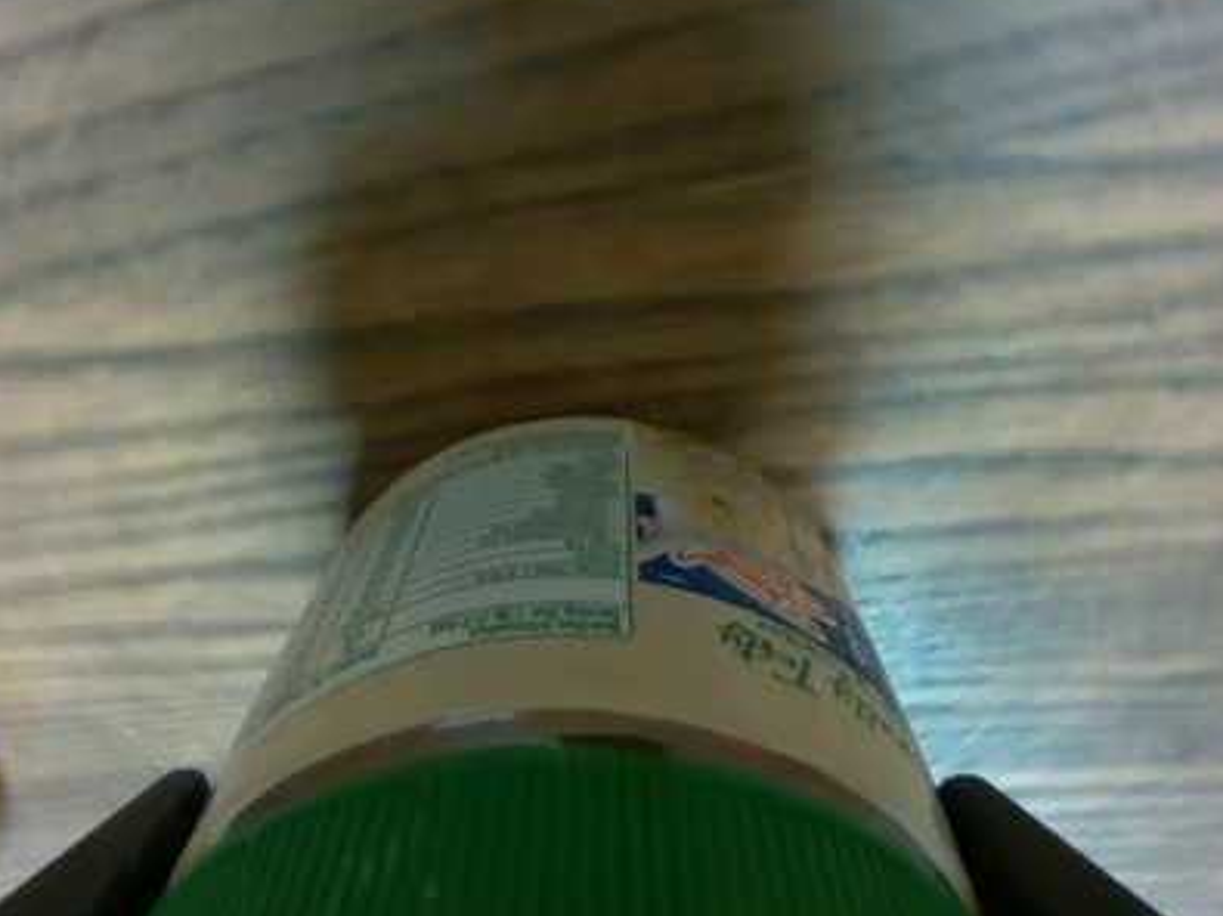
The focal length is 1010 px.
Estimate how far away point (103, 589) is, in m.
0.137
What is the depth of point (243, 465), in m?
0.127
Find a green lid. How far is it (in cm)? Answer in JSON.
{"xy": [527, 880], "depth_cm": 5.7}
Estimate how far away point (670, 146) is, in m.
0.106
